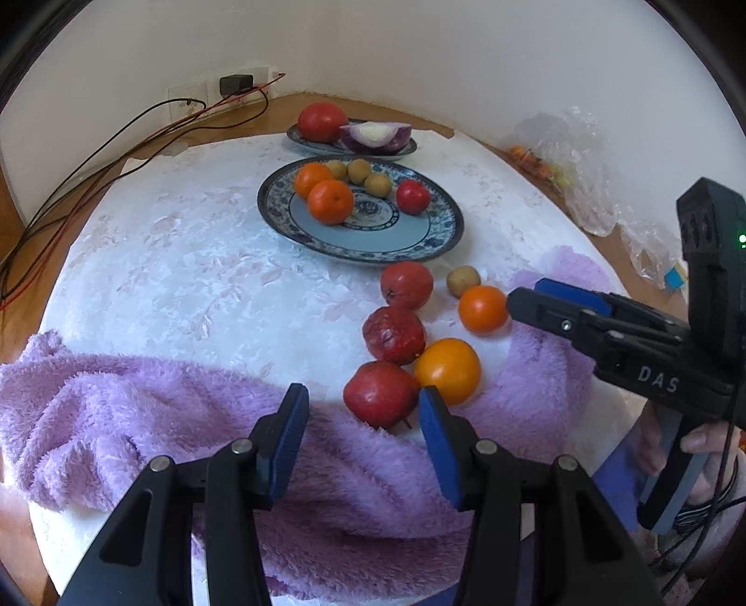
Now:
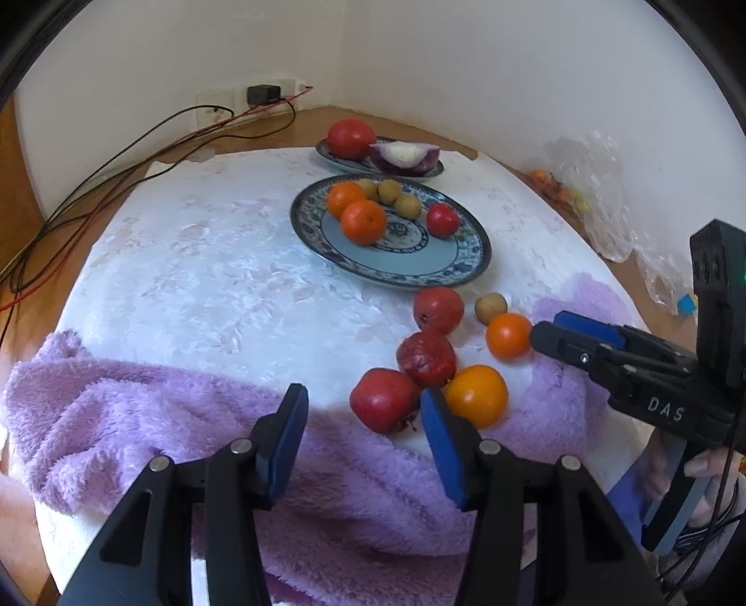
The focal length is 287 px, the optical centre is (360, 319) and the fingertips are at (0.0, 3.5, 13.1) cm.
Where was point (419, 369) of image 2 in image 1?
[385, 344]
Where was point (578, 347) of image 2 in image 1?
[559, 314]
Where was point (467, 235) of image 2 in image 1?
[440, 210]
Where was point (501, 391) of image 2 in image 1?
[474, 366]
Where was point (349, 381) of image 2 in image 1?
[315, 360]
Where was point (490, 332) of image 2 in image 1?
[462, 305]
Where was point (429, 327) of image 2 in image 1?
[396, 302]
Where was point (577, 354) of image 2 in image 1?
[558, 321]
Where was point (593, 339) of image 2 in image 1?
[576, 305]
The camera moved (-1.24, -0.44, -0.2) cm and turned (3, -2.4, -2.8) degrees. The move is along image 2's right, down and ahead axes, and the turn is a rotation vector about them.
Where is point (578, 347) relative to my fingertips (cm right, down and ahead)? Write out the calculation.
In image 1: (559, 314)
Lens distortion: too large to triangulate
Depth: about 11.9 cm
Right of the camera: about 11.6 cm
Down from the camera: about 1.5 cm
From the fingertips = (right, down, depth) - fingertips = (11.6, 1.5, 11.9) - (0.0, 3.5, 13.1) = (11.6, -2.0, -1.2) cm
Would the fingertips close on that exact spot? no
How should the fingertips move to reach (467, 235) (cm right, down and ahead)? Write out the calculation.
In image 1: (440, 210)
Lens distortion: too large to triangulate
Depth: about 25.0 cm
Right of the camera: about 10.2 cm
Down from the camera: about -8.0 cm
From the fingertips = (right, down, depth) - fingertips = (10.2, -8.0, 25.0) - (0.0, 3.5, 13.1) = (10.2, -11.5, 11.9) cm
Would the fingertips close on that exact spot? no
